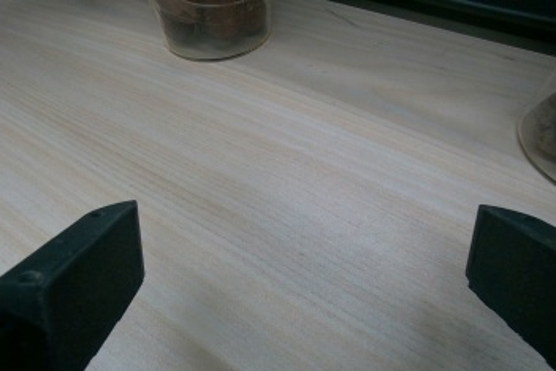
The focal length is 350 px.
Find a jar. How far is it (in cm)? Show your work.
Position in the image: (214, 29)
Endpoints: (163, 30), (268, 30)
Apparent size = 268 - 163 = 105 px
True size: about 5.8 cm
Depth = focal length * true size / apparent size = 350 * 5.8 / 105 = 19.3 cm
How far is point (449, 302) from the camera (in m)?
0.110
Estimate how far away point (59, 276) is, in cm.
5.5
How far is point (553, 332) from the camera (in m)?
0.065
